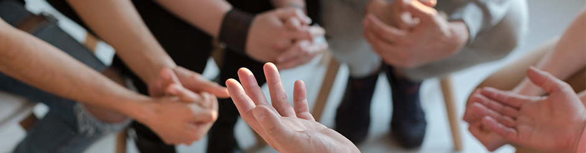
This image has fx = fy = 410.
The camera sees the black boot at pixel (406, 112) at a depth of 1127 mm.
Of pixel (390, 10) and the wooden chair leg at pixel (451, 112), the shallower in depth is pixel (390, 10).
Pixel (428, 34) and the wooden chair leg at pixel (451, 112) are 394 mm apart.
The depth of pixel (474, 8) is 796 mm.
